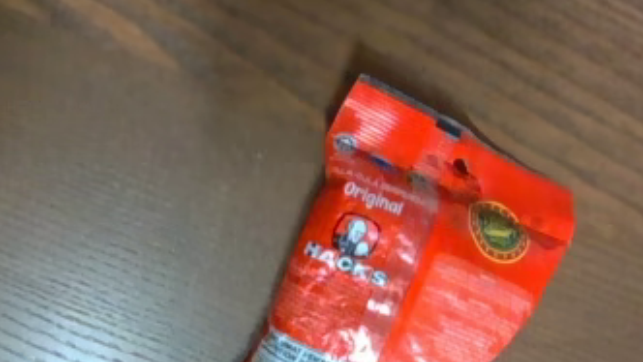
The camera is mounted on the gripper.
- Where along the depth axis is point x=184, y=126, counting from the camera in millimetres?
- Depth: 267mm.
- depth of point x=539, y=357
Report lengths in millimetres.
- 295mm or so.
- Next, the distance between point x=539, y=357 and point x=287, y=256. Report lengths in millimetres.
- Around 123mm.
